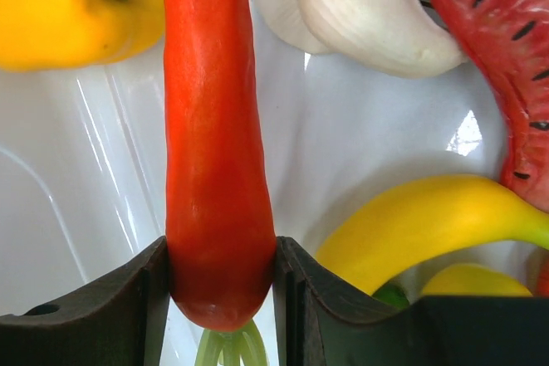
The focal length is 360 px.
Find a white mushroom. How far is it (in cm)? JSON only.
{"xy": [381, 31], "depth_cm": 11.4}
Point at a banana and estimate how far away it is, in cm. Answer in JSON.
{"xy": [440, 215], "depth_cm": 14.2}
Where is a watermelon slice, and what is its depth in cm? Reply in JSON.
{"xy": [526, 39], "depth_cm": 10.9}
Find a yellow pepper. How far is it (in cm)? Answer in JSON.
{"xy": [29, 35], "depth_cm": 13.5}
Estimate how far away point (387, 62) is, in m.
0.119
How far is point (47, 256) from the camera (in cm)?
19.5
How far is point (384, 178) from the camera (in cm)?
17.9
